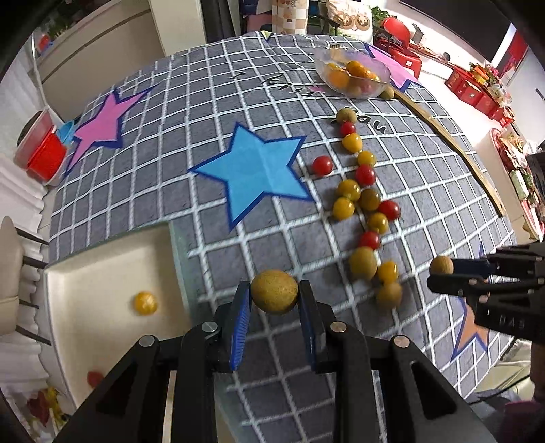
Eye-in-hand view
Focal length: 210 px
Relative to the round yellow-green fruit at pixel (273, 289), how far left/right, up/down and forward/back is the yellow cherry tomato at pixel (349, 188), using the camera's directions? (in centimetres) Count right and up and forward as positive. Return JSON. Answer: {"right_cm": 6.9, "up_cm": 6.9, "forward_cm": 7.6}
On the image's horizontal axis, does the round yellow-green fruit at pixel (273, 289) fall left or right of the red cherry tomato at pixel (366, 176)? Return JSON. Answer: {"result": "left"}
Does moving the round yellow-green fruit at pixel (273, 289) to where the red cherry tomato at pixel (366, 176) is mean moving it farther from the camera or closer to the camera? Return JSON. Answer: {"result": "farther"}
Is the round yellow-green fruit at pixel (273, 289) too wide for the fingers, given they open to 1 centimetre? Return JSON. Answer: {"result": true}
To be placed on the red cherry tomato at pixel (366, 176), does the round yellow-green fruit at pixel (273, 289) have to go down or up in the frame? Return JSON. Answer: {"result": "up"}
